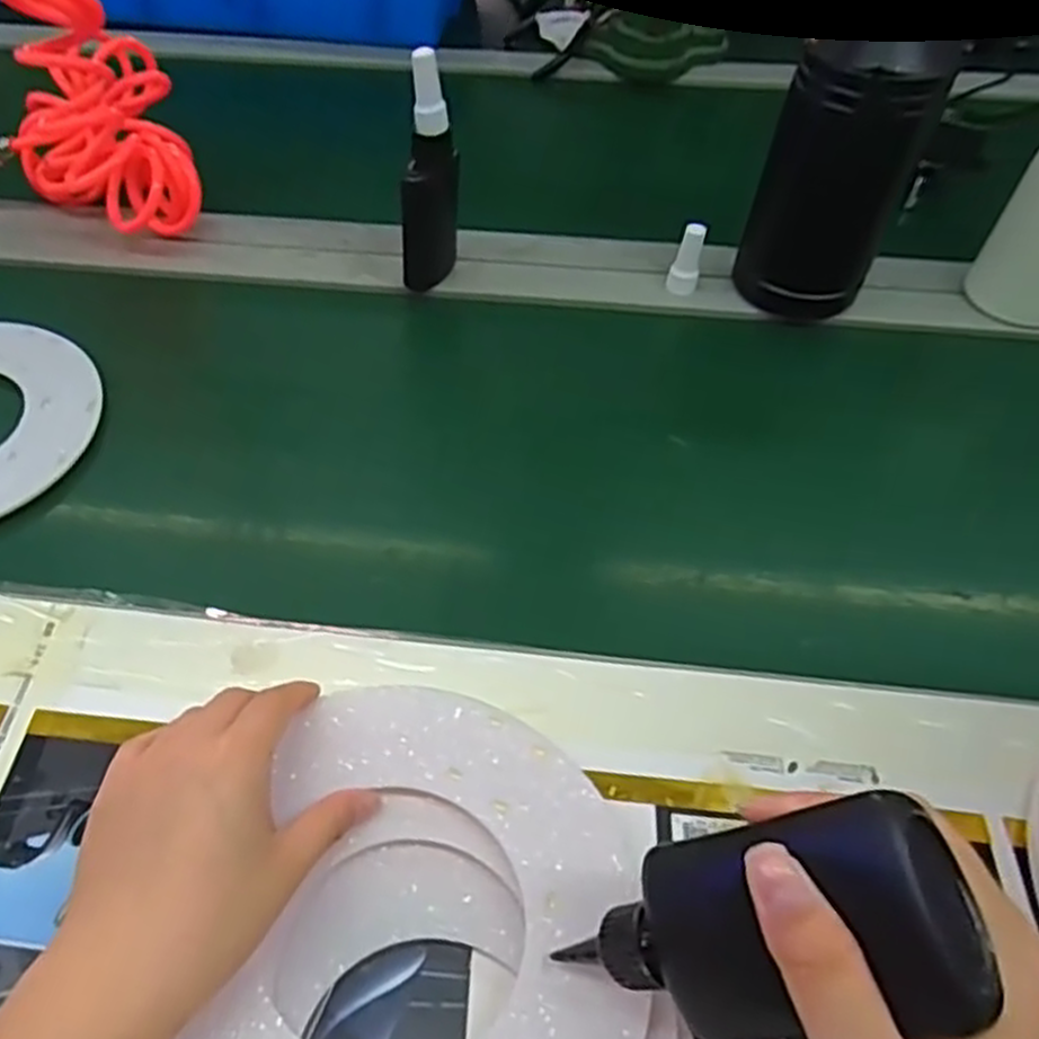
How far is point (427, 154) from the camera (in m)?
0.580
